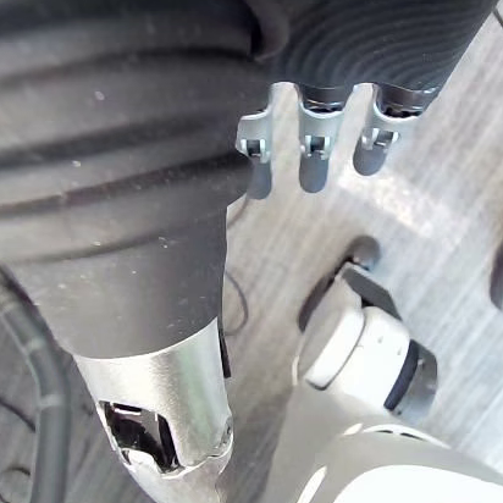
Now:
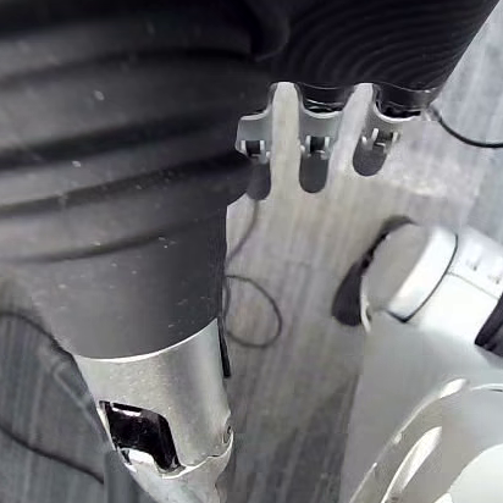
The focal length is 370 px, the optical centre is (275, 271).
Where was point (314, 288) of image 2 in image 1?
[285, 291]
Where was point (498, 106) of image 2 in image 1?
[502, 165]
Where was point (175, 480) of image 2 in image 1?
on the gripper
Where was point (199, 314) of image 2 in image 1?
on the gripper
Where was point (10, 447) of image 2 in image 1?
out of view
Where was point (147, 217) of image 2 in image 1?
on the gripper
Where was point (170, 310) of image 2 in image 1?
on the gripper
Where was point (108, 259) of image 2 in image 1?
on the gripper
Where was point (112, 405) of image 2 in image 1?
on the gripper
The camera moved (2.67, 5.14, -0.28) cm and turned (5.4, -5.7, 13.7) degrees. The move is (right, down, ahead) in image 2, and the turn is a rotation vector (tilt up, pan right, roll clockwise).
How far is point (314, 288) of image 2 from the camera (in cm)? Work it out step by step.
Same point in image 1: (285, 291)
Lens distortion: small
Corrected for the turn = (285, 291) rotated by (-5.4, 5.7, -13.7) degrees = (331, 319)
Disparity in y = 319 - 288 = 31 px
Pixels from centre = 319 - 271 = 48 px
Depth = (focal length * move down - pixels from centre * move ahead) / disparity = (370 * 5.14 - 48 * (-0.28)) / 31 = (1901.8 - (-13.44)) / 31 = 1915.24 / 31 = 61.8 cm
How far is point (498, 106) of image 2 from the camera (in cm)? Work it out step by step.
Same point in image 1: (502, 165)
Lens distortion: small
Corrected for the turn = (502, 165) rotated by (-5.4, 5.7, -13.7) degrees = (518, 140)
Disparity in y = 140 - 106 = 34 px
Pixels from centre = 140 - 271 = -131 px
Depth = (focal length * move down - pixels from centre * move ahead) / disparity = (370 * 5.14 - (-131) * (-0.28)) / 34 = (1901.8 - 36.68) / 34 = 1865.12 / 34 = 54.9 cm
